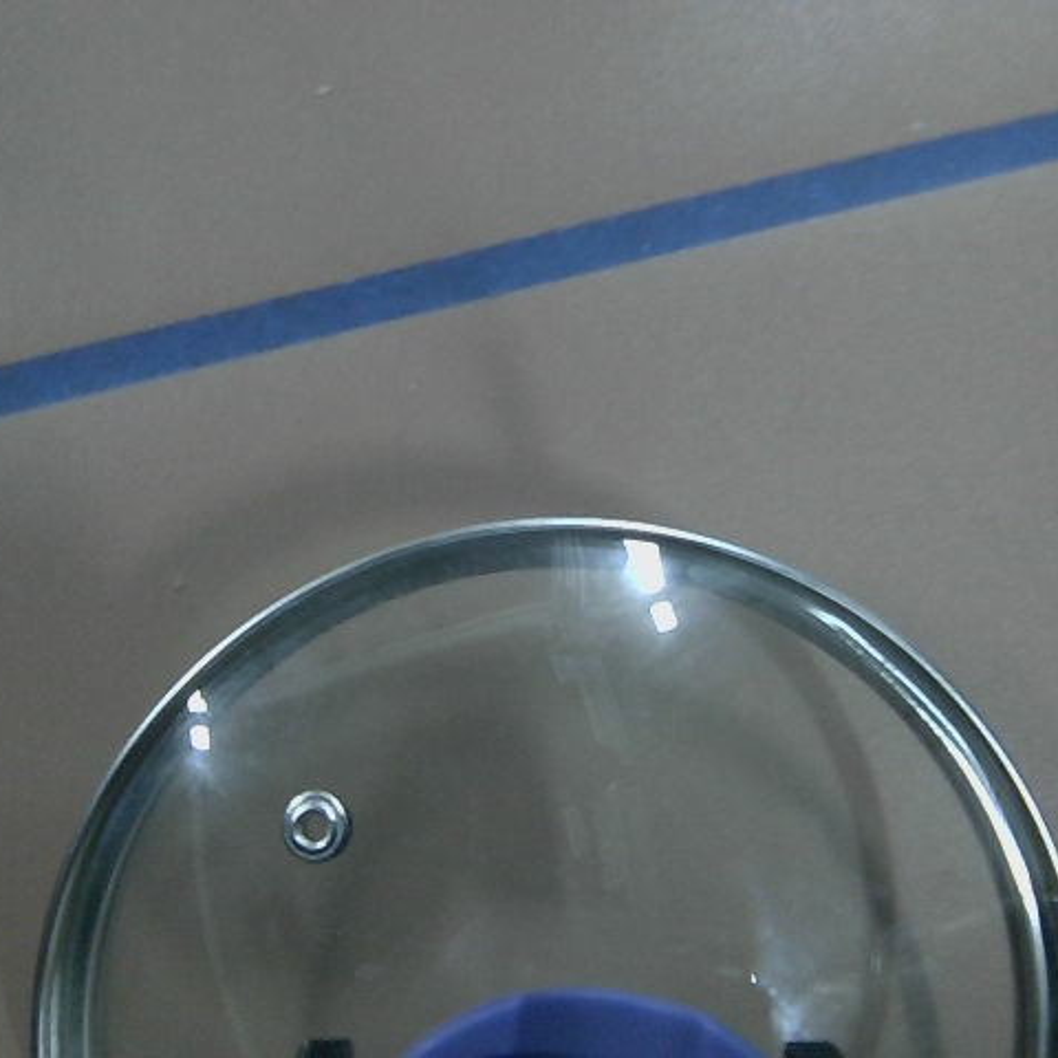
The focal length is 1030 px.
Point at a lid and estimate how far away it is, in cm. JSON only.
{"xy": [567, 759], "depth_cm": 19.8}
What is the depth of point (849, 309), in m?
0.20
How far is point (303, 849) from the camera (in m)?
0.20
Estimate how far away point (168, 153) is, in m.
0.20
